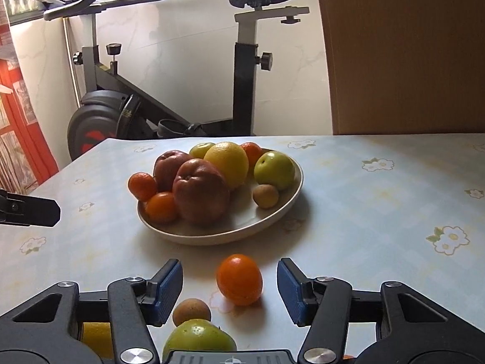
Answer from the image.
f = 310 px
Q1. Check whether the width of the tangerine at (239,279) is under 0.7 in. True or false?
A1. false

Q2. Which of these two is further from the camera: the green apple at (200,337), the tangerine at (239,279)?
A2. the tangerine

